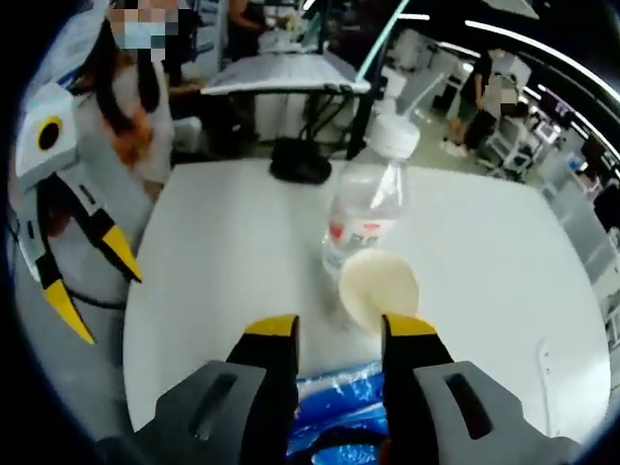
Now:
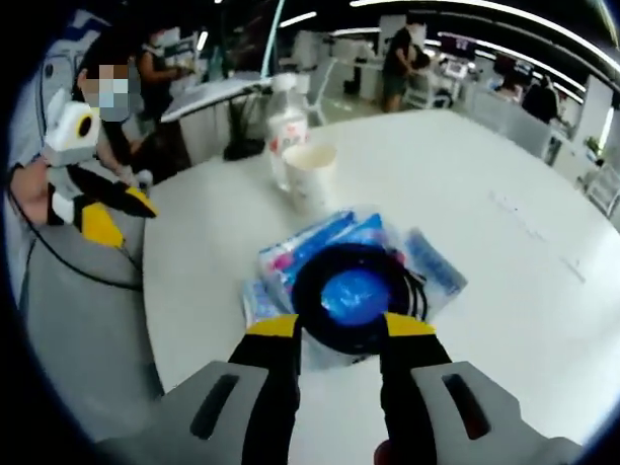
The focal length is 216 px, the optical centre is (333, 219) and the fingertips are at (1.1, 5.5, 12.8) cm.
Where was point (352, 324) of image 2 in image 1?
out of view
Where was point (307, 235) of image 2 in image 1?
[326, 384]
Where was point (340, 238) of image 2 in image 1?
[355, 418]
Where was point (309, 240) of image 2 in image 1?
[325, 394]
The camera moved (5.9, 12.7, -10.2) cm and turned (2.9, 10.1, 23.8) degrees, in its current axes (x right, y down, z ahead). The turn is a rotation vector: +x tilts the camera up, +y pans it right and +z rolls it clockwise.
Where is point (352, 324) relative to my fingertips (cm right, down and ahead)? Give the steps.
In image 1: out of view, so can't triangulate
Estimated depth ≈ 17.1 cm
Right of the camera ≈ 1.6 cm
Down from the camera ≈ 9.2 cm
Offset = (right, down, depth) - fingertips = (1.6, 9.2, 17.1) - (1.1, 5.5, 12.8) = (0.5, 3.7, 4.3) cm
Between the fingers? no
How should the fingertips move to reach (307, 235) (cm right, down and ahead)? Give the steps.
In image 1: (326, 384)
Lens distortion: too large to triangulate
Estimated depth ≈ 24.4 cm
Right of the camera = (x - centre x) * depth / focal length = (307 - 333) * 24.4 / 216 = -2.9 cm
Down from the camera = (y - centre y) * depth / focal length = (235 - 219) * 24.4 / 216 = 1.8 cm
Offset = (right, down, depth) - fingertips = (-2.9, 1.8, 24.4) - (1.1, 5.5, 12.8) = (-4.0, -3.7, 11.6) cm
Between the fingers? no
